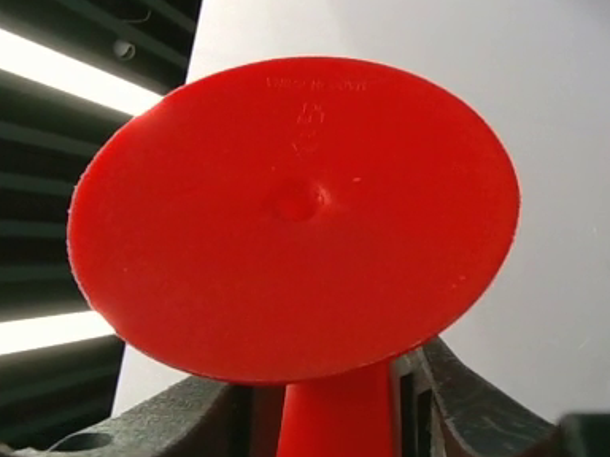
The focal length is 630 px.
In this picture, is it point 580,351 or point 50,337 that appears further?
point 50,337

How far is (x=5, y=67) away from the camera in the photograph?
199.8 cm

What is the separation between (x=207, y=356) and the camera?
0.089m

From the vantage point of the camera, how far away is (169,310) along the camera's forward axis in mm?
94

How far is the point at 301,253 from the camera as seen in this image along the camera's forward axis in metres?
0.098

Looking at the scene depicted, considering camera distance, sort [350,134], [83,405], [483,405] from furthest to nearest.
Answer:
[83,405] → [350,134] → [483,405]

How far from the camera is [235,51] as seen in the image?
2.425 ft

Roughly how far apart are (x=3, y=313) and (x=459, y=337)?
2.058 meters

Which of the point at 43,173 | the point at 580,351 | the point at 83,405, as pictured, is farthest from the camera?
the point at 83,405

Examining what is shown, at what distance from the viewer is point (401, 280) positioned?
94 millimetres

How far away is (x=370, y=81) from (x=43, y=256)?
2459mm

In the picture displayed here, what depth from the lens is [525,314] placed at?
0.615m

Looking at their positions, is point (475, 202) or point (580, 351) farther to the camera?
point (580, 351)

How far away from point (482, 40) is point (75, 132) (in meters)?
2.033

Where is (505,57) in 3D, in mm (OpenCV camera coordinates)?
(206, -175, 628)

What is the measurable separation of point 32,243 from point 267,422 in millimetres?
2405

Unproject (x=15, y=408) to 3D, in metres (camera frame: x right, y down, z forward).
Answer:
(-1.060, 0.665, 2.378)

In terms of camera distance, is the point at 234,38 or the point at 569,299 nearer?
the point at 569,299

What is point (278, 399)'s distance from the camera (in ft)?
0.386

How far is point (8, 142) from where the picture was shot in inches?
82.42

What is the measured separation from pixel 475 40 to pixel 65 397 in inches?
95.95

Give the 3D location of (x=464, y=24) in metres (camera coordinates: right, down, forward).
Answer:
(0.166, -0.212, 0.644)

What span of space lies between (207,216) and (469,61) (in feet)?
1.949
